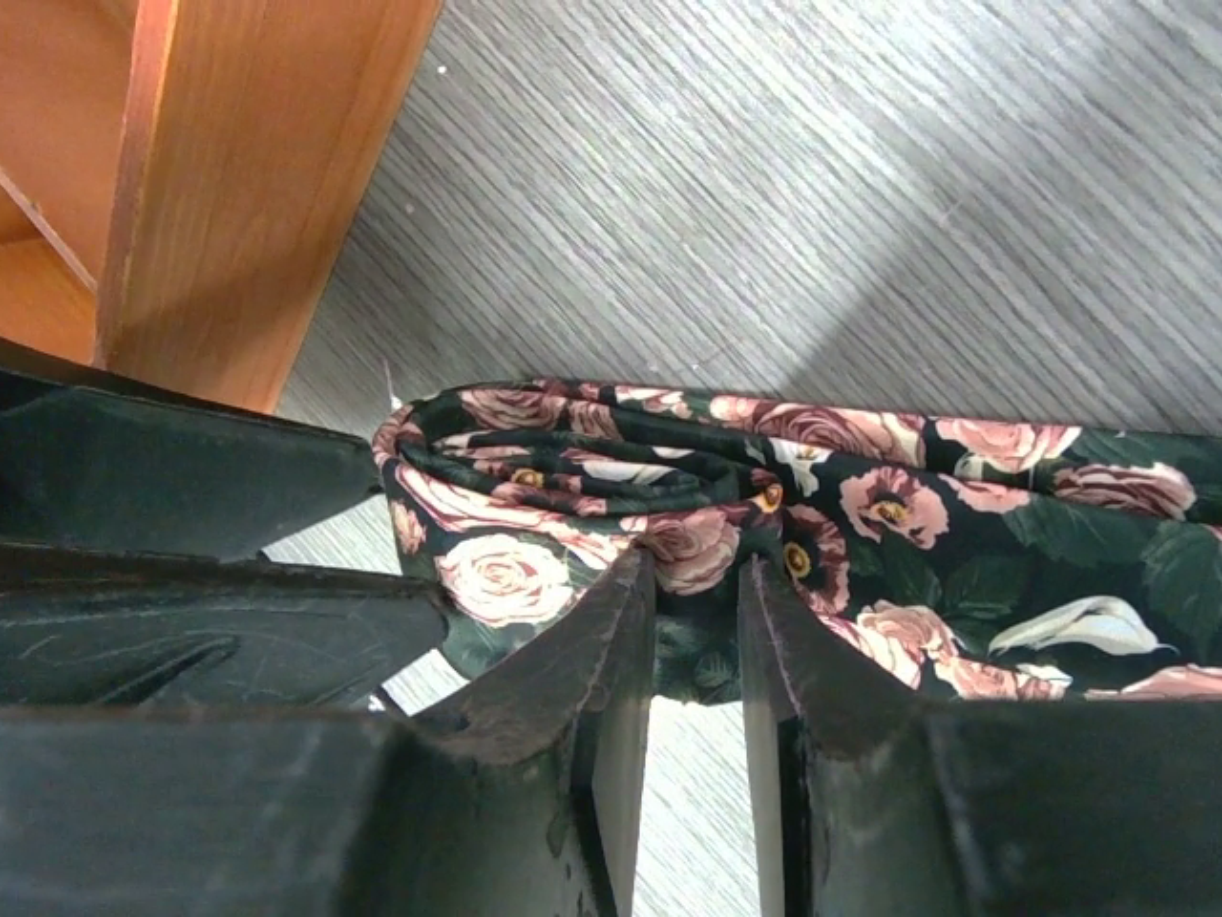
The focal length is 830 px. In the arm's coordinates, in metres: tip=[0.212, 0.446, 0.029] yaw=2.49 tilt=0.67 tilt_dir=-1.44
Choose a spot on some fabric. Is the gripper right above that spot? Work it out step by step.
Fabric: at (1039, 562)
Where the gripper would land: (695, 568)
Offset right in the image ≈ 0.057 m
Offset up in the image ≈ 0.016 m
Image right, in the arm's axes = (cos(yaw), sin(yaw)) = (cos(2.49), sin(2.49)) = (-0.795, 0.606)
Image up, in the arm's axes = (-sin(yaw), cos(yaw)) = (-0.606, -0.795)
Move = offset right * image right + offset up * image up = 0.057 * (-0.795, 0.606) + 0.016 * (-0.606, -0.795) = (-0.055, 0.022) m
Goal = tip + move = (0.212, 0.446) + (-0.055, 0.022) = (0.157, 0.468) m
Length of the move = sqrt((-0.055)^2 + 0.022^2) = 0.059 m
Lined up (within 0.02 m)? 0.059 >= 0.02, so no
